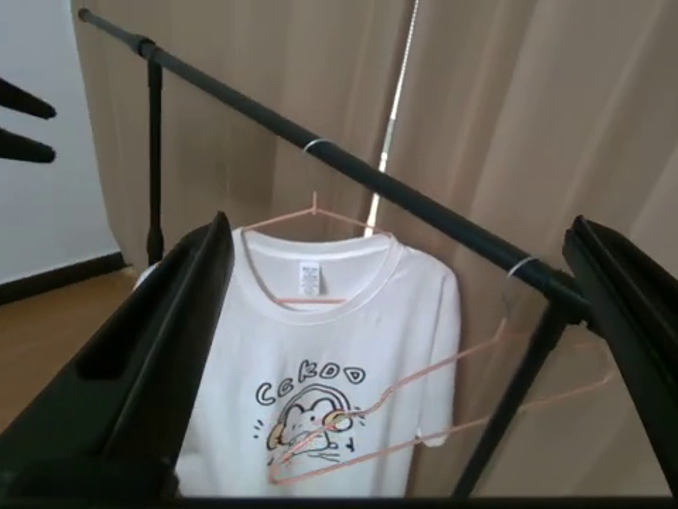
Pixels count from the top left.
Seen from the camera, which is farther off, the surface at (288, 209) or the surface at (478, 137)? Answer in a sentence.
=> Measured from the camera, the farther of the surface at (288, 209) and the surface at (478, 137) is the surface at (288, 209).
Looking at this photo, would you say the surface at (490, 125) is nearer to the camera than the surface at (61, 289)?
=> yes
Does the surface at (389, 38) appear closer to the camera than the surface at (208, 157) in this picture?
=> yes
What is the distance between the camera and the surface at (23, 362)? In cm, please. Answer in a sentence.
=> The surface at (23, 362) has a depth from the camera of 164.0 cm.
Calculate the distance from the surface at (208, 157) to the surface at (288, 209). In cm, please. Answer in a sentence.
=> The 3D distance between the surface at (208, 157) and the surface at (288, 209) comes to 32.8 cm.
